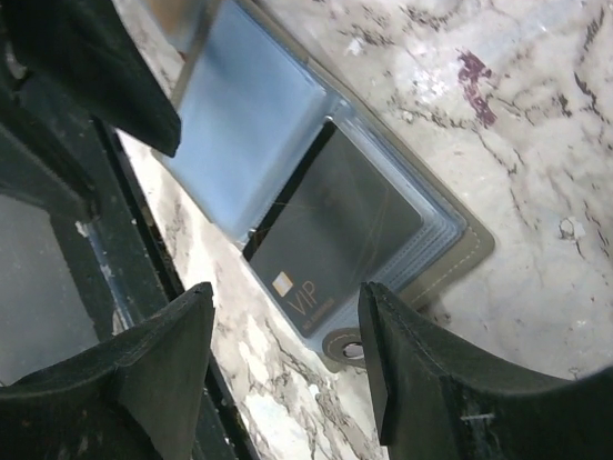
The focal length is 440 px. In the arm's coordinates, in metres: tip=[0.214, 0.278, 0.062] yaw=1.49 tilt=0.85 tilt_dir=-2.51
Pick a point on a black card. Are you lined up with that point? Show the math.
Black card: pixel (338, 221)
Going straight down, the gripper lands at: (346, 263)
Error right in the picture ≈ -0.003 m
Error up in the picture ≈ 0.018 m
Picture right, in the arm's axes = (cos(yaw), sin(yaw)) = (cos(1.49), sin(1.49)) = (0.081, 0.997)
Picture up, in the arm's axes = (-sin(yaw), cos(yaw)) = (-0.997, 0.081)
Move = error right × picture right + error up × picture up = -0.003 × (0.081, 0.997) + 0.018 × (-0.997, 0.081) = (-0.018, -0.002) m
New position = tip + move = (0.214, 0.278) + (-0.018, -0.002) = (0.196, 0.276) m
Length of the move = √((-0.018)² + (-0.002)²) = 0.018 m
Lined up (within 0.02 m)? 0.018 < 0.02, so yes
